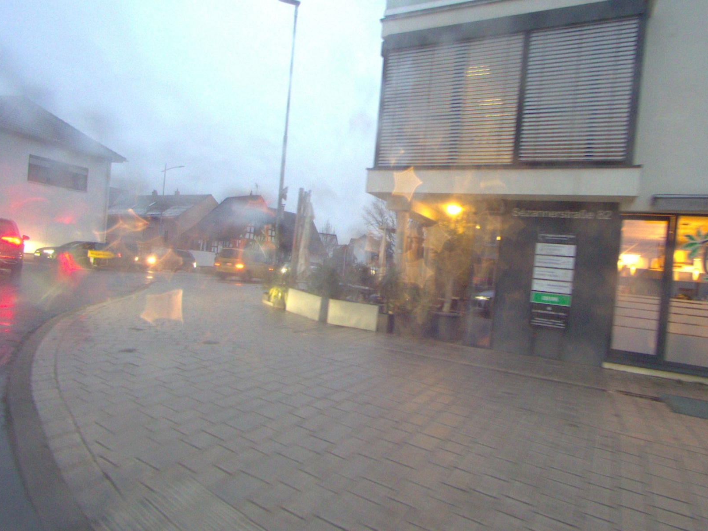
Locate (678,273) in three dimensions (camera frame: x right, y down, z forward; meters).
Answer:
(5.74, 0.13, 7.53)

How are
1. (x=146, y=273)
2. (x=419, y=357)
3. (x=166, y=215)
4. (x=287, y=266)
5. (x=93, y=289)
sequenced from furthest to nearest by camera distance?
1. (x=166, y=215)
2. (x=146, y=273)
3. (x=93, y=289)
4. (x=287, y=266)
5. (x=419, y=357)

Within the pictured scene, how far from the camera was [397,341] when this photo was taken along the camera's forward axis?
8820 mm

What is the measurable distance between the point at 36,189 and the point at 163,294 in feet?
82.8

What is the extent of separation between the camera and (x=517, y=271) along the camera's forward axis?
8.44 m

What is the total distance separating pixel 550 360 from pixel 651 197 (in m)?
3.29

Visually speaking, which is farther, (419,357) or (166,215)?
(166,215)

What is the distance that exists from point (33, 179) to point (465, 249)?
104ft

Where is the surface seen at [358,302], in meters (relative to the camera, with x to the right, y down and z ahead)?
(0.11, 0.83, 10.22)

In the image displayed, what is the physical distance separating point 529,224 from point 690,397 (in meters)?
3.74

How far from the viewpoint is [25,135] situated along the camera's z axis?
28.8m

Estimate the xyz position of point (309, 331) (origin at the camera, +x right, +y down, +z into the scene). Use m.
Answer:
(-0.90, 1.29, 8.84)

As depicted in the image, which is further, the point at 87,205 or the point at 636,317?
the point at 87,205

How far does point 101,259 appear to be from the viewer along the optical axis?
75.5ft

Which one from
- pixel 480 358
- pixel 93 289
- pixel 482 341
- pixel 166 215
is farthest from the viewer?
pixel 166 215

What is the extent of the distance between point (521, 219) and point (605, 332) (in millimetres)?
2514

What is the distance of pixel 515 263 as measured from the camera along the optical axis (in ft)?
27.8

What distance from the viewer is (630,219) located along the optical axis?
777 cm

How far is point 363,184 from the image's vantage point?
9.27 m

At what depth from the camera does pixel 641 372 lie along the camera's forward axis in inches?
293

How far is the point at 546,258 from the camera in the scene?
8.20 meters

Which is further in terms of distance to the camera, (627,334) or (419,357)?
(627,334)

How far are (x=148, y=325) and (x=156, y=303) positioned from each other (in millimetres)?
2525
